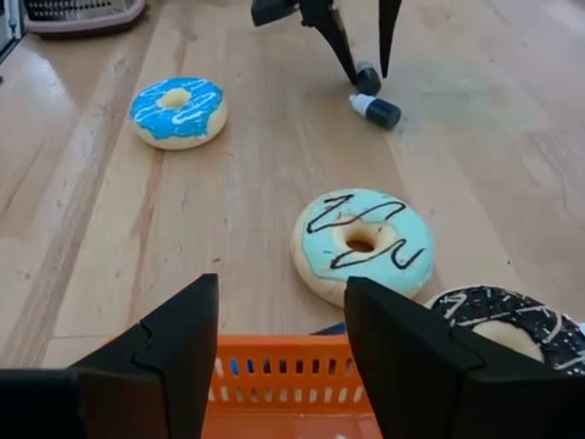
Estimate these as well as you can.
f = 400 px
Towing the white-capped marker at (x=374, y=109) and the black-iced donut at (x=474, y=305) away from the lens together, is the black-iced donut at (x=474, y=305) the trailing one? Yes.
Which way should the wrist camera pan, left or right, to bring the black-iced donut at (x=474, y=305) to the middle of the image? Right.
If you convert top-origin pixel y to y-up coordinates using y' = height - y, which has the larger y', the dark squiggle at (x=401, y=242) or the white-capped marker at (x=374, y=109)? The white-capped marker.
